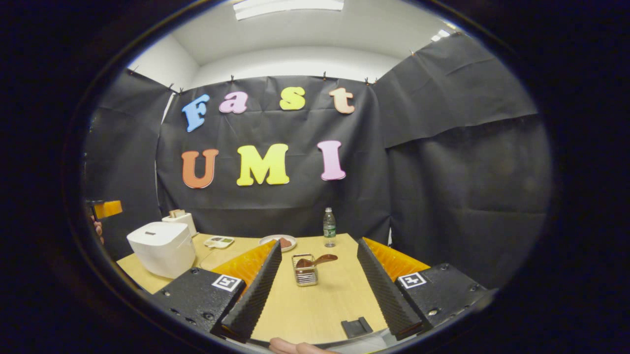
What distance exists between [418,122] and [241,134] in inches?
45.40

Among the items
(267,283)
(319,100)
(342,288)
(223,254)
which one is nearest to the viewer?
(267,283)

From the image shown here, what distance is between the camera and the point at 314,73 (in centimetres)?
107.5

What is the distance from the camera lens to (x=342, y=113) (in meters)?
1.077

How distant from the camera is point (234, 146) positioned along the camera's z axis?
958 mm

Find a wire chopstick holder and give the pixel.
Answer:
[305,270]

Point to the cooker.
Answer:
(160, 249)

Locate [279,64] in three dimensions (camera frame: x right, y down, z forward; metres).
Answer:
(-0.331, -1.203, 1.027)

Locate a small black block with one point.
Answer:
(356, 326)

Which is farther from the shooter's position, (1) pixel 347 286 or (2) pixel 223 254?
(2) pixel 223 254

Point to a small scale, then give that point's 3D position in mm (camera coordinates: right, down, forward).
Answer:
[220, 241], at (-541, 388, 712)

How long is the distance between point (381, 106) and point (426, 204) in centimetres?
89.1

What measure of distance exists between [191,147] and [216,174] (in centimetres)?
33.4

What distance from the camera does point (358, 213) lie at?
1.069 metres

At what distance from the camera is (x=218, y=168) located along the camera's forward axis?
0.923 meters

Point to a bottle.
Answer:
(328, 227)

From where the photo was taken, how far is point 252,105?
38.49 inches

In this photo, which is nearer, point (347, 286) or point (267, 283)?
point (267, 283)

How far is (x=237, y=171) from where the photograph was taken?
0.957 metres

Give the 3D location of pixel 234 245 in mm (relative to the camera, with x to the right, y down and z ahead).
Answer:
(-443, 396, 705)

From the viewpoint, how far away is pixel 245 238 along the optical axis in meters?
0.826

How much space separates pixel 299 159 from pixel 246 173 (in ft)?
1.210
